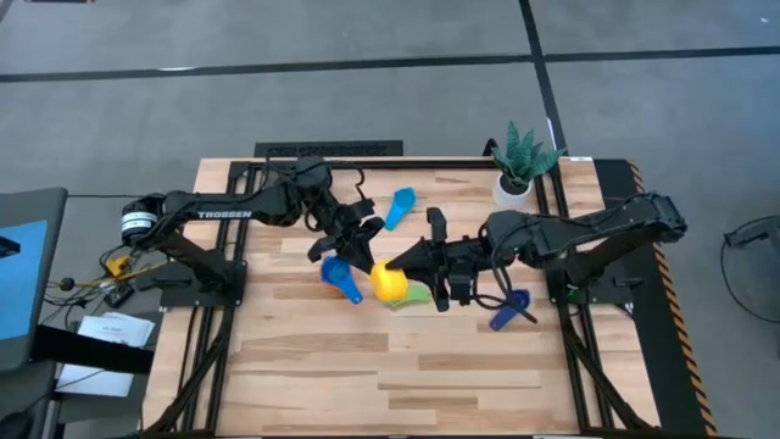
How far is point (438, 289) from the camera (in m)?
0.666
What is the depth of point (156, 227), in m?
0.654
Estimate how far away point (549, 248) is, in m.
0.622
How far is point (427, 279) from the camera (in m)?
0.626
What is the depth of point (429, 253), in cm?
59.6
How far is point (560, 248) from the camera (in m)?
0.621
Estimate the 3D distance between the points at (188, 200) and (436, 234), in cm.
43.2
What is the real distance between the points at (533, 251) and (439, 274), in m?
0.153
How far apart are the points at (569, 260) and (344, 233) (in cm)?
54.7
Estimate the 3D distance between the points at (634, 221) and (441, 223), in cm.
32.2
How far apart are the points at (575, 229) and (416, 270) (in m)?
0.269
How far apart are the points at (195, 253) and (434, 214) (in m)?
0.545
